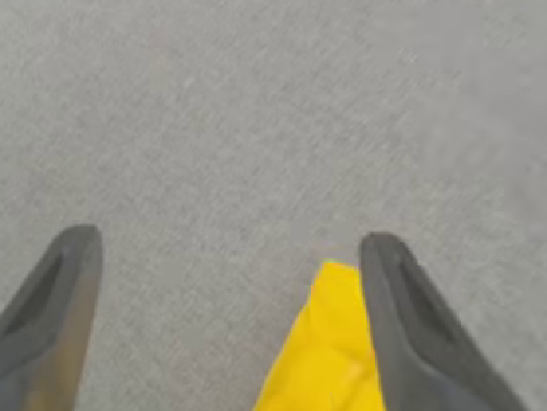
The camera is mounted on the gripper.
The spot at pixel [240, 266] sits twenty-seven centimetres from the camera.
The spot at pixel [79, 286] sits nine centimetres from the camera.
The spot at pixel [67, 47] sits thirty-six centimetres from the camera.
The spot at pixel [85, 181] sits thirty centimetres from the camera.
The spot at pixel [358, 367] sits twenty-one centimetres from the camera.
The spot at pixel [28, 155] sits thirty-two centimetres from the camera.
